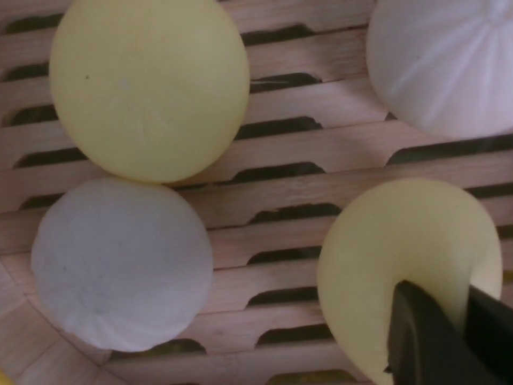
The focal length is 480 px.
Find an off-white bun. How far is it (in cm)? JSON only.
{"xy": [123, 253], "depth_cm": 12.7}
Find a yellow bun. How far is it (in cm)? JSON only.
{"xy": [149, 76], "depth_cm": 12.0}
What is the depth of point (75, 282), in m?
0.128
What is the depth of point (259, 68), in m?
0.153
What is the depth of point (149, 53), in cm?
11.9
